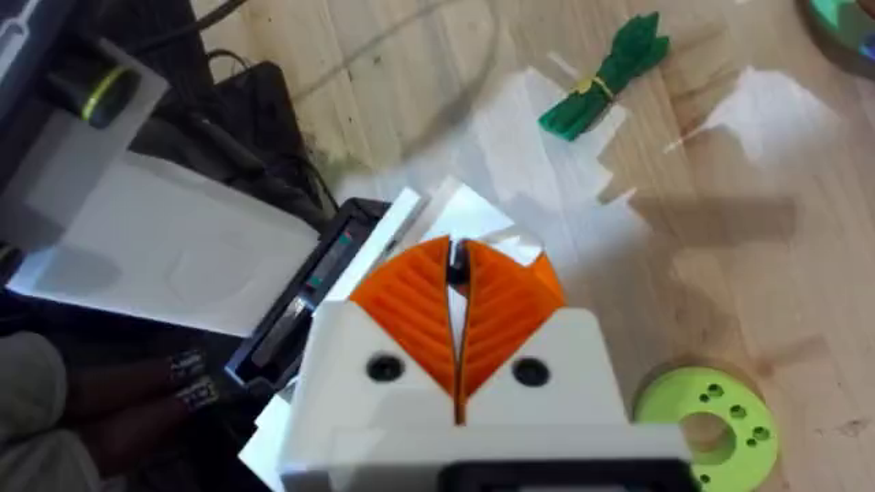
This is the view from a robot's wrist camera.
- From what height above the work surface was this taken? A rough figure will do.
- The lens's height over the work surface is 39 cm.
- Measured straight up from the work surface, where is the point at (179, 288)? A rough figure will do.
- Relative to the work surface, the height of the point at (179, 288) is 25 cm.
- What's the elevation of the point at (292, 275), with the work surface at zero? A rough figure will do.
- Measured up from the work surface, the point at (292, 275) is at 21 cm.
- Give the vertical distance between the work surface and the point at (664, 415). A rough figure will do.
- Relative to the work surface, the height of the point at (664, 415) is 2 cm.
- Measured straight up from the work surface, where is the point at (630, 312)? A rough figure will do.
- Relative to the work surface, the height of the point at (630, 312) is 0 cm.
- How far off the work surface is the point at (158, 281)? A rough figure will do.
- The point at (158, 281) is 25 cm above the work surface.
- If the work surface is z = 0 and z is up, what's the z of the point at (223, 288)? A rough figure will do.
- The point at (223, 288) is 23 cm above the work surface.
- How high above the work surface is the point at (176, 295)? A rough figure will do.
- Measured up from the work surface, the point at (176, 295) is at 25 cm.
